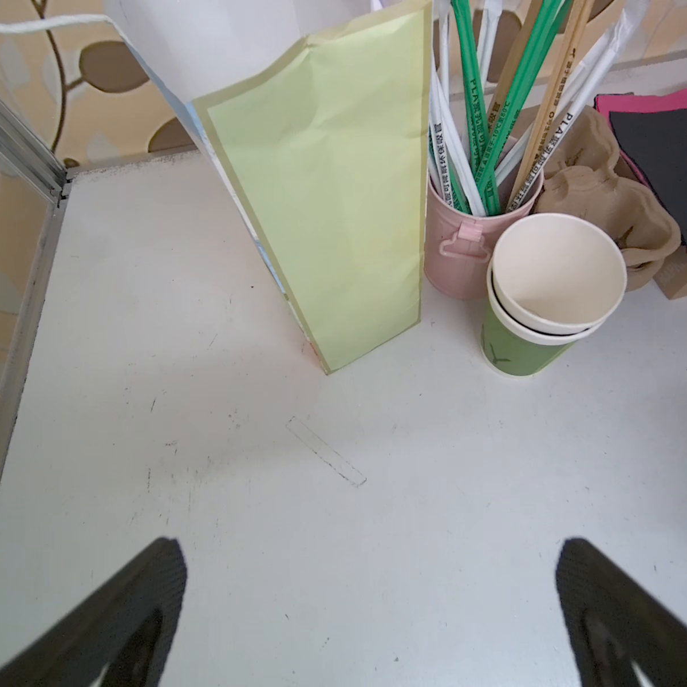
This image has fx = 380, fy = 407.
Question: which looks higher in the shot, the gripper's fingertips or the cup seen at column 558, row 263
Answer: the cup seen at column 558, row 263

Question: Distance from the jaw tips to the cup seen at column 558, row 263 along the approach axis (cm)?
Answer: 21.6 cm

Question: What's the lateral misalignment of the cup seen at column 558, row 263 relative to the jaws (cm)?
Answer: right 14.1 cm

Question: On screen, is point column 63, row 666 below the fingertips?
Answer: yes

